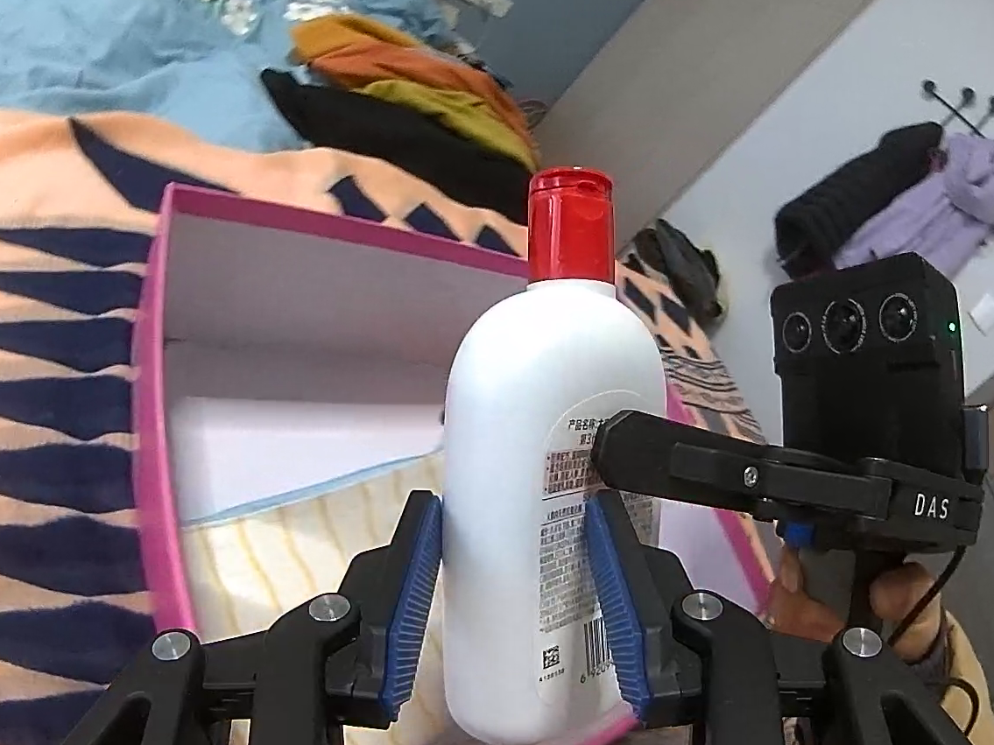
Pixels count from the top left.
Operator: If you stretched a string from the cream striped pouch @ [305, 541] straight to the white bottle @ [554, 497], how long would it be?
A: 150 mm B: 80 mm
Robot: A
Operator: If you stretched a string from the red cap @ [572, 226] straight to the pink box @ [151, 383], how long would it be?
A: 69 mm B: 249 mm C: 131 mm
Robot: C
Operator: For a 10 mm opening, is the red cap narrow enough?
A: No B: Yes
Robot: A
